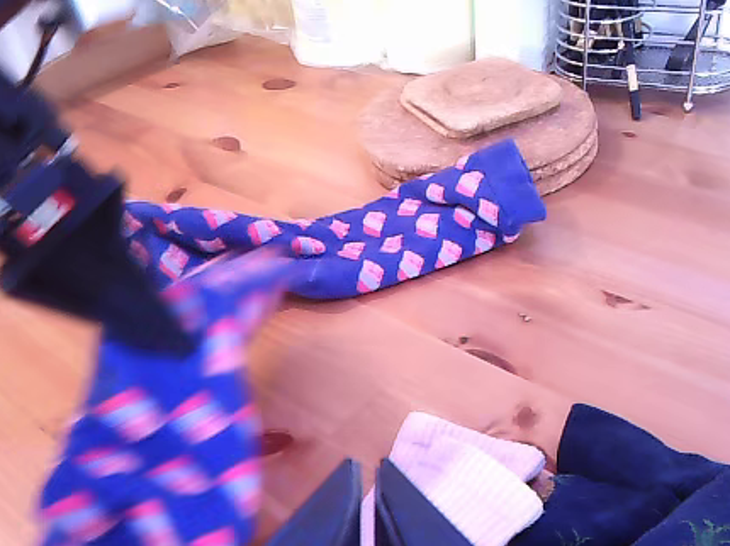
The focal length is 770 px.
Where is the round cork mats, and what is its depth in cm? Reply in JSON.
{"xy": [413, 143], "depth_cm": 57.9}
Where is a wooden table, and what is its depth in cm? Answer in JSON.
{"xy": [685, 251], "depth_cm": 48.7}
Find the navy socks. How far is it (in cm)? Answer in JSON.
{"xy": [698, 541], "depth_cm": 27.7}
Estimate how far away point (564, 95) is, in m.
0.59
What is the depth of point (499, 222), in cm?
49.1
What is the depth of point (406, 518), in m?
0.11
